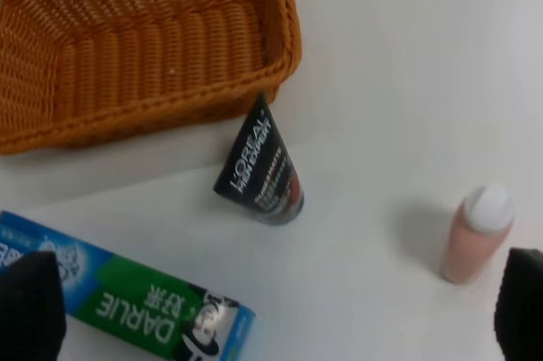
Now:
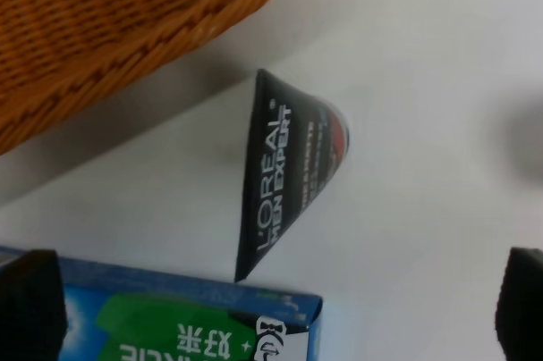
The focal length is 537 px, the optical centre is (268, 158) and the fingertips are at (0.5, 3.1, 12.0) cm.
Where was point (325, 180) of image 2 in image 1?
[279, 201]
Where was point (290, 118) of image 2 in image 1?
[269, 130]
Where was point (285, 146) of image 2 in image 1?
[262, 144]
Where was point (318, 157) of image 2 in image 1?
[278, 176]
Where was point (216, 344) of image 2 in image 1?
[171, 304]
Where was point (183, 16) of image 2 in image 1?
[229, 82]
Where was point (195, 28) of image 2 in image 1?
[234, 88]
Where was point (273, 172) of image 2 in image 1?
[251, 150]
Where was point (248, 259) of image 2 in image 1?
[224, 185]
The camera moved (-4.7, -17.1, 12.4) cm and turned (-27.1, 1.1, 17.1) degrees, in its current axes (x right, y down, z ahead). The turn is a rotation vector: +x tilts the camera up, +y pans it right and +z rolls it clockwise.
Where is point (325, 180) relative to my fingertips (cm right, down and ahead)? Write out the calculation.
In image 1: (279, 201)
Lens distortion: small
Without the rotation = (279, 201) rotated by (27.1, -1.1, -17.1) degrees = (242, -65)
Disparity in y = -65 - 180 = -245 px
Pixels from centre = -65 - 158 = -223 px
Depth = (focal length * move down - pixels from centre * move ahead) / disparity = (537 * (-17.1) - (-223) * 12.4) / (-245) = (-9182.7 - (-2765.2)) / (-245) = -6417.5 / (-245) = 26.2 cm
Right of the camera = (x - centre x) * depth / focal length = (325 - 268) * 26.2 / 537 = 2.8 cm
Down from the camera = (y - centre y) * depth / focal length = (180 - 158) * 26.2 / 537 = 1.1 cm
Offset = (right, down, depth) - fingertips = (2.8, 1.1, 26.2) - (0.5, 3.1, 12.0) = (2.3, -2.0, 14.2) cm
Would the fingertips close on that exact spot? no
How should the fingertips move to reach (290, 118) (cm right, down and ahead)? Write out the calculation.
In image 1: (269, 130)
Lens distortion: small
Without the rotation = (269, 130) rotated by (27.1, -1.1, -17.1) degrees = (206, -146)
Disparity in y = -146 - 118 = -264 px
Pixels from centre = -146 - 158 = -304 px
Depth = (focal length * move down - pixels from centre * move ahead) / disparity = (537 * (-17.1) - (-304) * 12.4) / (-264) = (-9182.7 - (-3769.6)) / (-264) = -5413.1 / (-264) = 20.5 cm
Right of the camera = (x - centre x) * depth / focal length = (290 - 268) * 20.5 / 537 = 0.8 cm
Down from the camera = (y - centre y) * depth / focal length = (118 - 158) * 20.5 / 537 = -1.5 cm
Offset = (right, down, depth) - fingertips = (0.8, -1.5, 20.5) - (0.5, 3.1, 12.0) = (0.3, -4.6, 8.5) cm
Would the fingertips close on that exact spot? no
